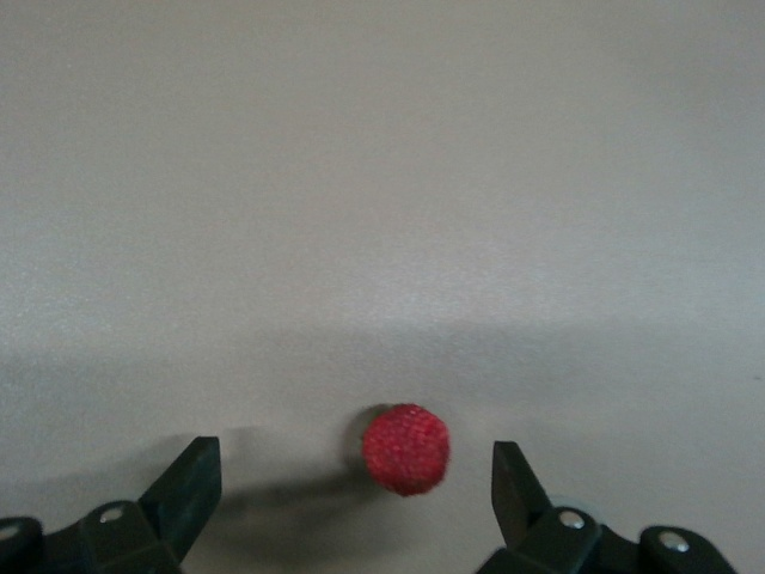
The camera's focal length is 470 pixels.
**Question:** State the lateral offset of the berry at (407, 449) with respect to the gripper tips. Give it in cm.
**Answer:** right 1.7 cm

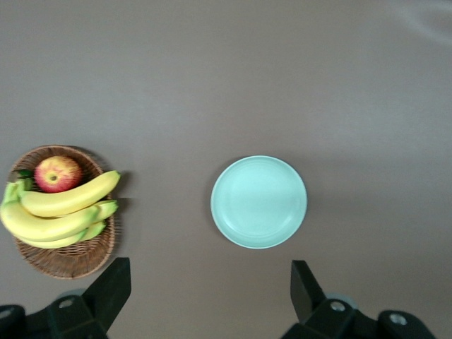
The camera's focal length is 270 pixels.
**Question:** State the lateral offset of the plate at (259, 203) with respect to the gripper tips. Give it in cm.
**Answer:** right 7.7 cm

